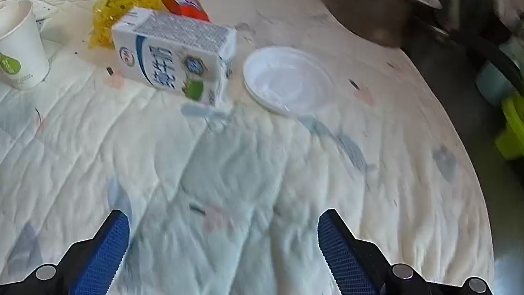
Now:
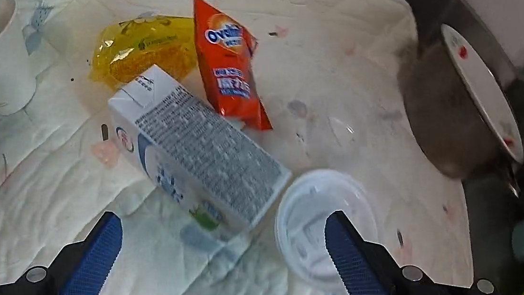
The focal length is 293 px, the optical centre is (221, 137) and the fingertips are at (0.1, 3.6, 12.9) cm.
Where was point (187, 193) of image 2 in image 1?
[176, 65]
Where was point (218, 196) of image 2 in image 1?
[193, 47]
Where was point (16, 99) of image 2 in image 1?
[37, 72]
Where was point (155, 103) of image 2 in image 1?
[141, 21]
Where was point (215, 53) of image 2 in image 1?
out of view
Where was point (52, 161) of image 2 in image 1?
[75, 99]
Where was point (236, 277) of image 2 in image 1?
[231, 128]
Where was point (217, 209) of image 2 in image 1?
[196, 59]
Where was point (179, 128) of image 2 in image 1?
[159, 26]
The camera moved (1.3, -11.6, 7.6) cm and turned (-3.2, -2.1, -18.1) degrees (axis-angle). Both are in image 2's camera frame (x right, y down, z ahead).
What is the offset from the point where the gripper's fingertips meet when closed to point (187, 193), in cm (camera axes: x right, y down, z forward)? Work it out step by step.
In image 1: (176, 65)
Lens distortion: small
With the camera's turn undone = (176, 65) rotated by (3.2, 2.1, 18.1) degrees = (214, 39)
Disparity in y = 39 − 193 = -154 px
Pixels from centre = 39 − 137 = -98 px
Depth = (focal length × move down − pixels from centre × move ahead) ÷ disparity = (293 × (-11.6) − (-98) × 7.6) ÷ (-154) = (-3398.8 − (-744.8)) ÷ (-154) = -2654 ÷ (-154) = 17.2 cm
Right of the camera = (x − centre x) × depth ÷ focal length = (187 − 221) × 17.2 ÷ 293 = -2.0 cm
Down from the camera = (y − centre y) × depth ÷ focal length = (193 − 137) × 17.2 ÷ 293 = 3.3 cm
From the fingertips = (right, down, depth) − fingertips = (-2.0, 3.3, 17.2) − (0.1, 3.6, 12.9) = (-2.1, -0.3, 4.3) cm
Between the fingers? no
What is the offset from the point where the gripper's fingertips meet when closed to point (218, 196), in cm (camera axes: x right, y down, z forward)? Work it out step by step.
In image 1: (193, 47)
Lens distortion: small
With the camera's turn undone = (193, 47) rotated by (3.2, 2.1, 18.1) degrees = (236, 26)
Disparity in y = 26 − 196 = -170 px
Pixels from centre = 26 − 137 = -111 px
Depth = (focal length × move down − pixels from centre × move ahead) ÷ disparity = (293 × (-11.6) − (-111) × 7.6) ÷ (-170) = (-3398.8 − (-843.6)) ÷ (-170) = -2555.2 ÷ (-170) = 15.0 cm
Right of the camera = (x − centre x) × depth ÷ focal length = (218 − 221) × 15.0 ÷ 293 = -0.2 cm
Down from the camera = (y − centre y) × depth ÷ focal length = (196 − 137) × 15.0 ÷ 293 = 3.0 cm
From the fingertips = (right, down, depth) − fingertips = (-0.2, 3.0, 15.0) − (0.1, 3.6, 12.9) = (-0.3, -0.6, 2.1) cm
Between the fingers? no
